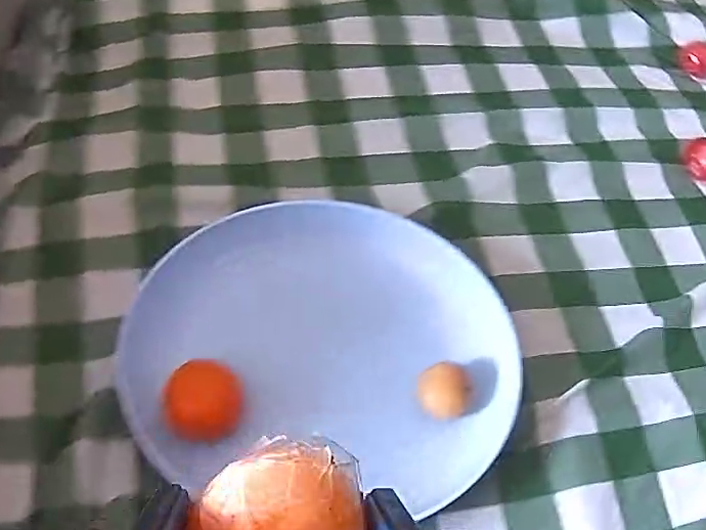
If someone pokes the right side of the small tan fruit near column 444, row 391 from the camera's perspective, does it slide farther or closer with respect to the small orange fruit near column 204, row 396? Closer
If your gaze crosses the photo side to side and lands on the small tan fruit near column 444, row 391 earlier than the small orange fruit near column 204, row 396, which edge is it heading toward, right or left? Left
